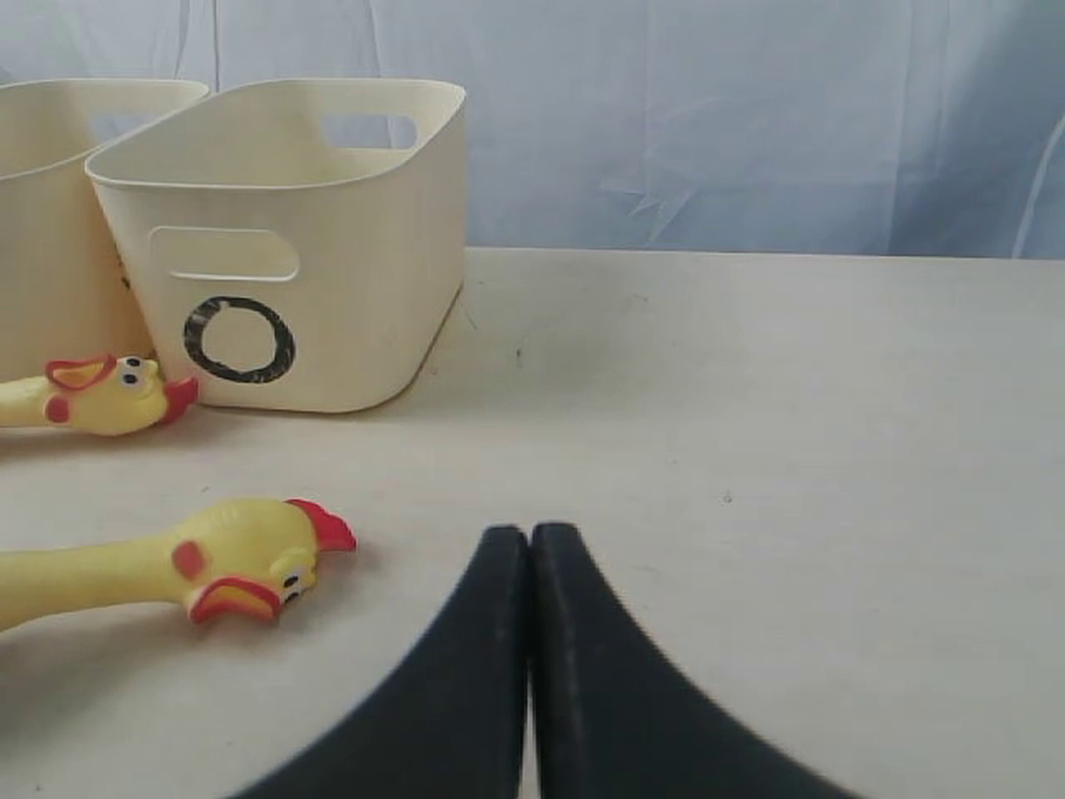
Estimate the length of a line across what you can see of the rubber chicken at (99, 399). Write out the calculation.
Physical span ≈ 4.2 cm
Edges: (99, 358), (99, 433)
Span in pixels = 433 - 358 = 75 px
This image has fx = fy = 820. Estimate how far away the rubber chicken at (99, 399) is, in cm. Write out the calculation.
Depth = focal length × physical span / span in pixels = 820 × 4.2 / 75 = 45.9 cm
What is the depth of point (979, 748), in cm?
29.9
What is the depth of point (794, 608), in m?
0.356
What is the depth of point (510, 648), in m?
0.084
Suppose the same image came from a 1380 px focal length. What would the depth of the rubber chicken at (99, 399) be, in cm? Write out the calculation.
Depth = focal length × physical span / span in pixels = 1380 × 4.2 / 75 = 77.3 cm
